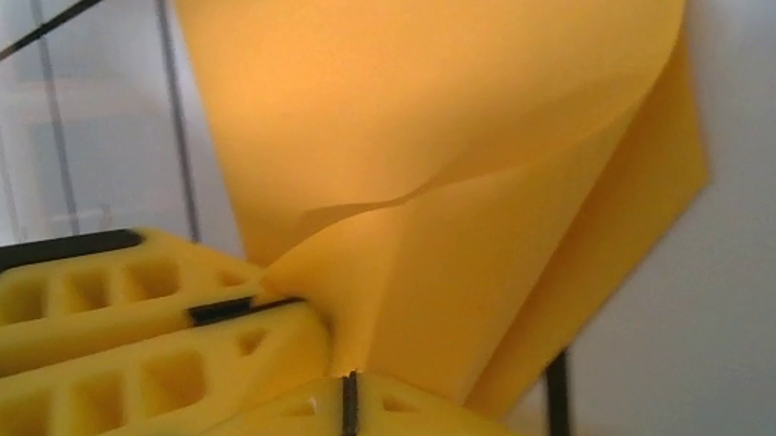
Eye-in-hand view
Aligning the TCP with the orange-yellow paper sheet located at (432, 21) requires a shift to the right.
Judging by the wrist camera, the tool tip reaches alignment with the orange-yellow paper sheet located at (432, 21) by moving up.
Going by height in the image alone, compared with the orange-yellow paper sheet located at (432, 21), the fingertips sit lower.
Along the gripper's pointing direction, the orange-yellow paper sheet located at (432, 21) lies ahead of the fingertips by 0.02 m.
